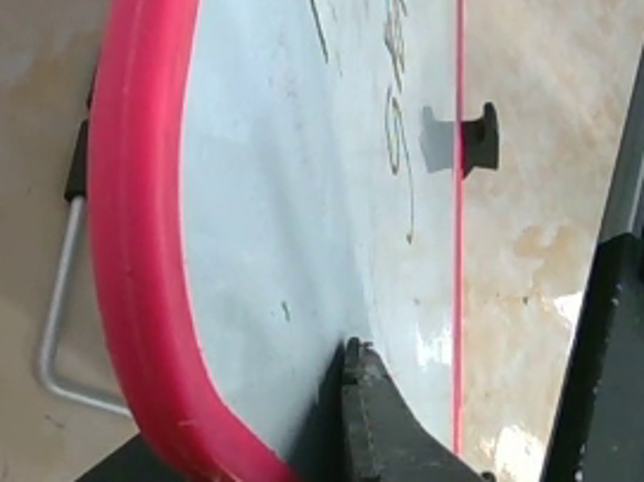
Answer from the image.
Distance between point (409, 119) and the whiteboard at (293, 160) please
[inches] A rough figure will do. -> 5
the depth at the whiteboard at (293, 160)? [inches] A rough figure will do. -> 5
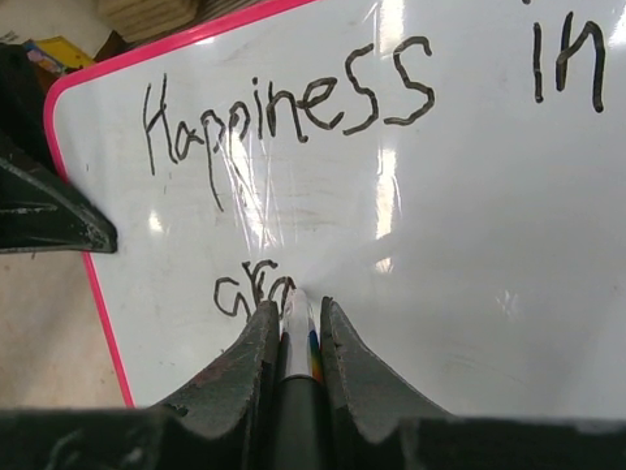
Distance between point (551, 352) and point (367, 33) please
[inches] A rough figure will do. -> 5
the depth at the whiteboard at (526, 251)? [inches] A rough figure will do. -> 7
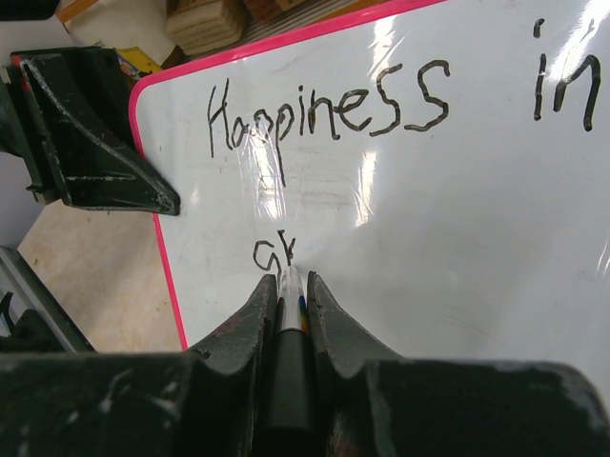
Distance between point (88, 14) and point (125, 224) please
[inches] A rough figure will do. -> 11
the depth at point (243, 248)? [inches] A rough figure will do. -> 9
